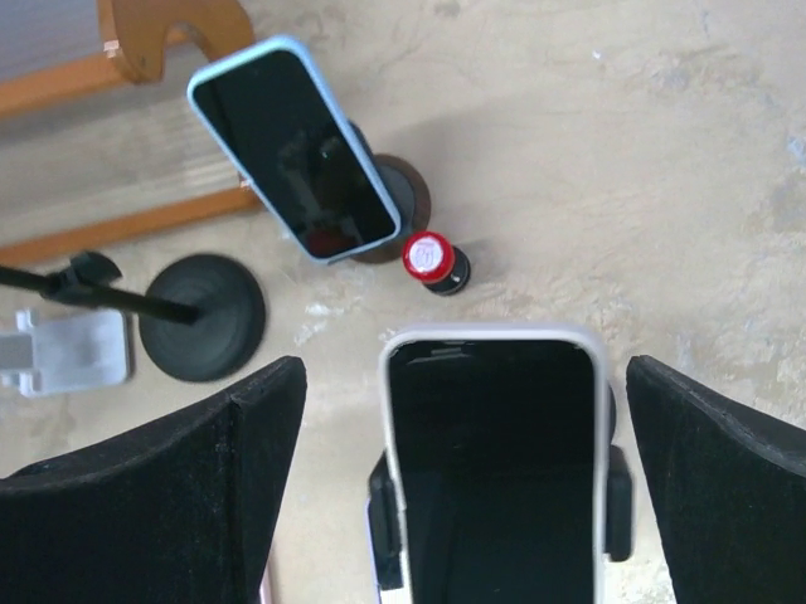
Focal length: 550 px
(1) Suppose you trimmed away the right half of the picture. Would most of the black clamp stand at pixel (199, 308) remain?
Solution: Yes
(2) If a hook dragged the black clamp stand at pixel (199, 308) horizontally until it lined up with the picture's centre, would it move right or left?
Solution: Right
